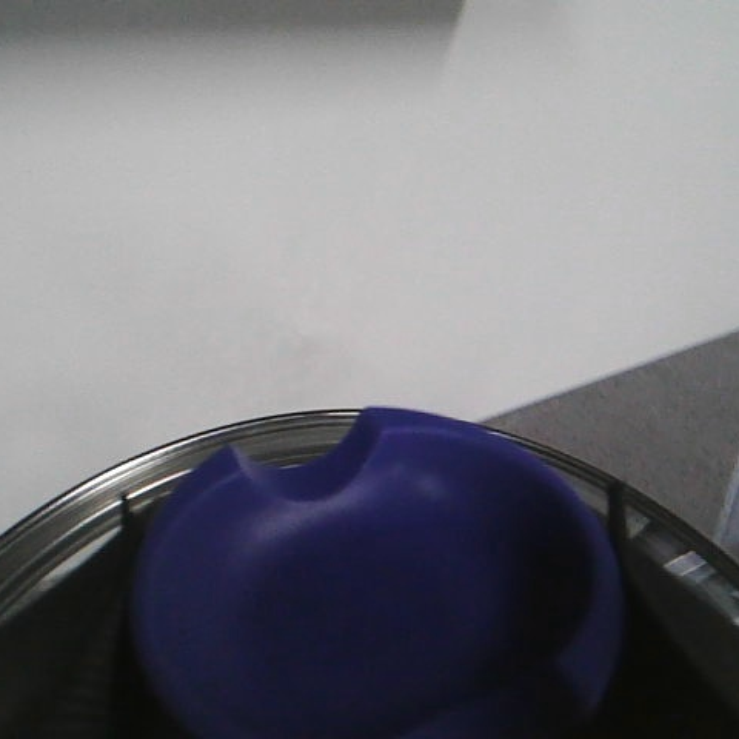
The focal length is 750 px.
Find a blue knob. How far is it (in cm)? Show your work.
Pixel: (411, 584)
Opposite edges: (136, 573), (618, 573)
Size in pixels = 618 − 136 = 482 px
True size ≈ 5.3 cm
Depth = focal length × true size ÷ size in pixels = 750 × 5.3 ÷ 482 = 8.2 cm
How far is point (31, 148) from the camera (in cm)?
31.9
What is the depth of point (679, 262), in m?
0.57
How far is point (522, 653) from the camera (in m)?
0.09
